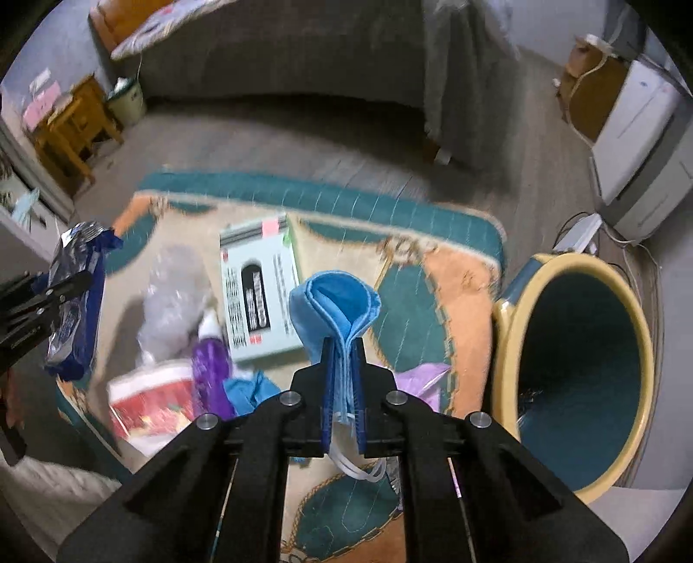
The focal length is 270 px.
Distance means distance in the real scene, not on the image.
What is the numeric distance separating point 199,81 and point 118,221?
0.87 meters

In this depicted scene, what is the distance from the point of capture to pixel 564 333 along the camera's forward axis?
27.3cm

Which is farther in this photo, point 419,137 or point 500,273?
point 419,137

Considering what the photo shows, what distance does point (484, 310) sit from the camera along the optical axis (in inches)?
8.23

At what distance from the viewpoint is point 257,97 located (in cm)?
82.4

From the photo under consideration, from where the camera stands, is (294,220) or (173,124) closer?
(294,220)

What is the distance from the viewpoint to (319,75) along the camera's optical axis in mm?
527

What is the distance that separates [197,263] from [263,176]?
13.3 cm

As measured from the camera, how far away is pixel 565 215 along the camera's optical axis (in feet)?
1.75

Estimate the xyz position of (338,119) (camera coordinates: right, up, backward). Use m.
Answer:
(-0.015, 0.506, -0.709)

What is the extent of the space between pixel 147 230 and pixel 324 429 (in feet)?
1.17

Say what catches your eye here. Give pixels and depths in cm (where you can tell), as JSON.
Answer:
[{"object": "pale green box", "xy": [260, 286], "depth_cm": 21.8}, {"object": "folded blue face mask", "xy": [336, 303], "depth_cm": 12.6}, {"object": "yellow-rimmed teal trash bin", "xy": [576, 373]}, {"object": "clear plastic bag", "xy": [173, 295]}, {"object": "purple bottle", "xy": [210, 368], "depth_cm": 18.5}, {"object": "patterned rug", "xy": [459, 277], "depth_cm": 22.2}]

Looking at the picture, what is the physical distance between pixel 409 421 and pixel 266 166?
2.330 feet

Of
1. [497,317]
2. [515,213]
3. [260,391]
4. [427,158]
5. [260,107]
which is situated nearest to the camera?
[260,391]

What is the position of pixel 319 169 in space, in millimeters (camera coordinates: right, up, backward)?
(-58, 284, -620)

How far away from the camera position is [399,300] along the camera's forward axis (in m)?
0.22

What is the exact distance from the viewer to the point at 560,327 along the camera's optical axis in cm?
27.1

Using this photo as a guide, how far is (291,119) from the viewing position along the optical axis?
727 mm
